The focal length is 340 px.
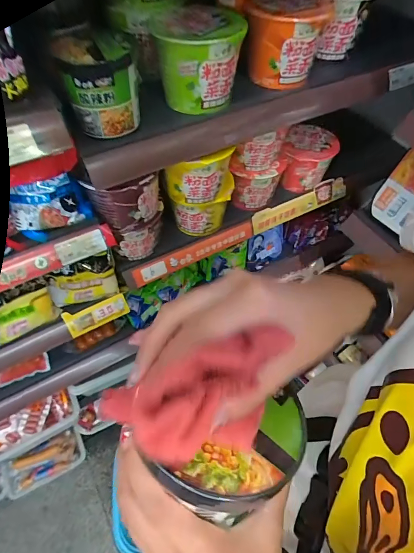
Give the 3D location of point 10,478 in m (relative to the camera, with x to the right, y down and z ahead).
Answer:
(-0.622, 0.637, 1.071)

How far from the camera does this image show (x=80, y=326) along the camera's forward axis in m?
0.75

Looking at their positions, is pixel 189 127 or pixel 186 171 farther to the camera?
pixel 186 171

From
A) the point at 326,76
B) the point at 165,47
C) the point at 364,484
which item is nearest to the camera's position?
the point at 364,484

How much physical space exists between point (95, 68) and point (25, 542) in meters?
1.50

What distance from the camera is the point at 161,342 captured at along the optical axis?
0.19m

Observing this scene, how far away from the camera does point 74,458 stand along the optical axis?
1.10m

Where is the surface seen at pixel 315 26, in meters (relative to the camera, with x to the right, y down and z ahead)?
(0.171, -0.394, 0.533)

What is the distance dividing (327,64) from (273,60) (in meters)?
0.17

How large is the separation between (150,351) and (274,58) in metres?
0.60

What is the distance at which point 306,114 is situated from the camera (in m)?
0.65

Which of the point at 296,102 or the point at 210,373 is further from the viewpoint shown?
the point at 296,102

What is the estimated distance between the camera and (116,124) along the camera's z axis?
0.49 meters

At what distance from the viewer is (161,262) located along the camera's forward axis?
748mm

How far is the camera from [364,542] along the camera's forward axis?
0.751 feet

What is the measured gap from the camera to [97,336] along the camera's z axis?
0.92 metres

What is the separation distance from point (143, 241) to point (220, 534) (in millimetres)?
548

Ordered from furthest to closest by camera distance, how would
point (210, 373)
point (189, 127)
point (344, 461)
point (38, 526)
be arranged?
point (38, 526), point (189, 127), point (344, 461), point (210, 373)

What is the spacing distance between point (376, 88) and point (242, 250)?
507 millimetres

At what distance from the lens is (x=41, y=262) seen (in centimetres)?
55.7

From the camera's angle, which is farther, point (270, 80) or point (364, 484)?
point (270, 80)

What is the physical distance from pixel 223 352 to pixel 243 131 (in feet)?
1.64

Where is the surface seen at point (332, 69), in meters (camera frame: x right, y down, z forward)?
(0.255, -0.420, 0.685)
